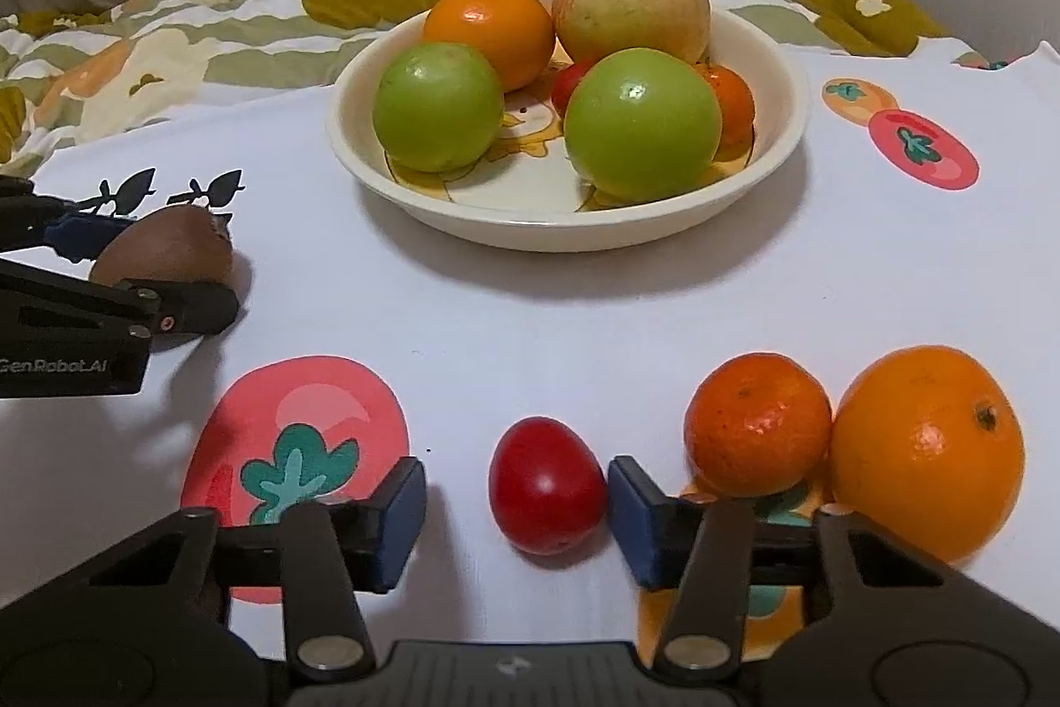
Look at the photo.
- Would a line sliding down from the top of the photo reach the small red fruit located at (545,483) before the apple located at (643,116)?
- no
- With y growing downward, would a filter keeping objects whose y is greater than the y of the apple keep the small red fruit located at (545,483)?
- yes
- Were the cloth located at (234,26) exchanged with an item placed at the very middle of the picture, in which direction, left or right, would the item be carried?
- left
